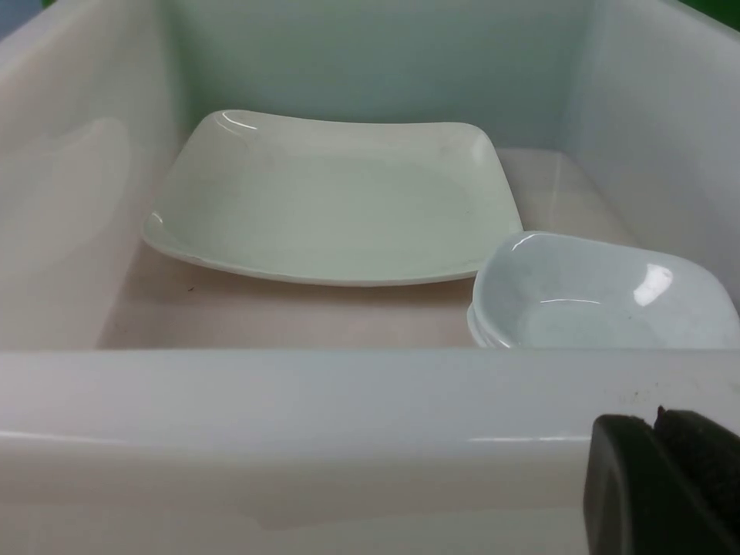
Input: Which is closest to the camera between pixel <324, 344> and pixel <1, 460>?
Output: Pixel <1, 460>.
Input: What's the z-distance of pixel <435, 429> from the camera?
Output: Roughly 0.128 m.
Input: Which is closer: pixel <512, 501>, pixel <517, 58>?
Output: Pixel <512, 501>.
Input: I'd like the distance from the camera to pixel <211, 109>.
Output: Roughly 0.589 m.
Input: Not the pixel distance, the real one: how far is pixel <435, 429> from pixel <324, 344>?
Output: Roughly 0.248 m.
